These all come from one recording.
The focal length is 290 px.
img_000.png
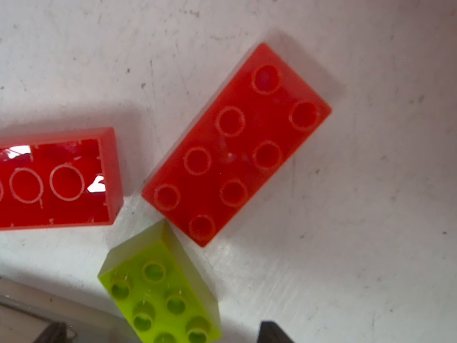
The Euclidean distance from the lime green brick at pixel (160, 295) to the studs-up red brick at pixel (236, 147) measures 6.2 centimeters.
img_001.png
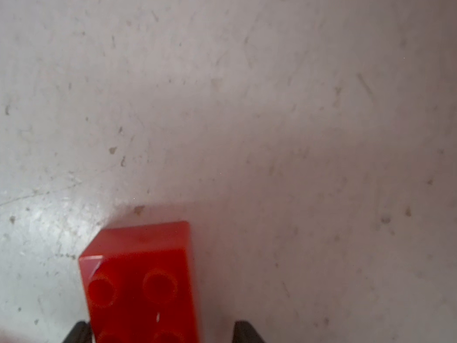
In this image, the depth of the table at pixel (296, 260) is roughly 10.2 centimeters.
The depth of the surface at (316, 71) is 9.1 centimeters.
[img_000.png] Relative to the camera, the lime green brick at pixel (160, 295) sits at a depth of 11.4 centimeters.
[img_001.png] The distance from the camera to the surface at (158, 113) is 8.8 centimeters.
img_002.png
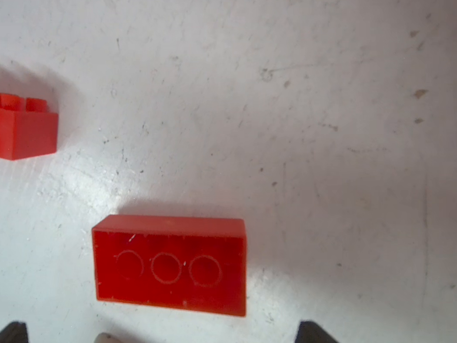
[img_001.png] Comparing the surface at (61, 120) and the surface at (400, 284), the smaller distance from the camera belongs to the surface at (61, 120).
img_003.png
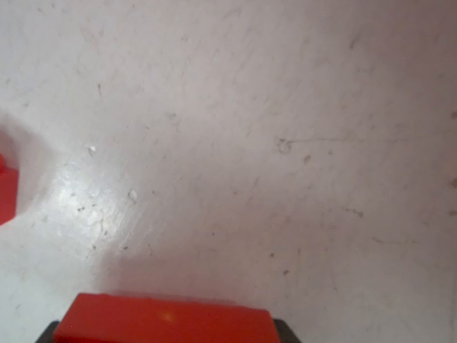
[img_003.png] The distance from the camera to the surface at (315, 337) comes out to 11.9 centimeters.
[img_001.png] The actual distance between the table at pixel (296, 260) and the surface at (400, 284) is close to 3.1 centimeters.
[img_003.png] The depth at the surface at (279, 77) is 10.3 centimeters.
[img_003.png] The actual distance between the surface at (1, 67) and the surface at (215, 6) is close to 7.8 centimeters.
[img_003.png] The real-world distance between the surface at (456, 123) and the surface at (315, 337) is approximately 8.1 centimeters.
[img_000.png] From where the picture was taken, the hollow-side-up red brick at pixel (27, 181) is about 9.4 centimeters away.
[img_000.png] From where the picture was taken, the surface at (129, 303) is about 11.3 centimeters away.
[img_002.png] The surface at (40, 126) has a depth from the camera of 11.6 centimeters.
